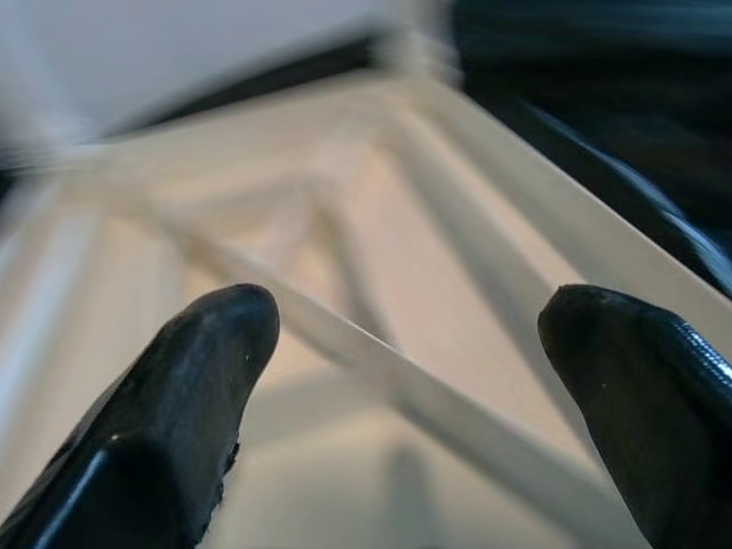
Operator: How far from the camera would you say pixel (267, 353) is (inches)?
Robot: 4 in.
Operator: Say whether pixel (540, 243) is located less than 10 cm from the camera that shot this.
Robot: No.
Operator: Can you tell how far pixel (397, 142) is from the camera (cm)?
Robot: 29 cm.
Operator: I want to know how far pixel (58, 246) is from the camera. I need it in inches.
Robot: 10 in.
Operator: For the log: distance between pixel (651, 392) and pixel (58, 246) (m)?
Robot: 0.27 m.
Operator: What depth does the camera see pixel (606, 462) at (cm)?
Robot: 8 cm.
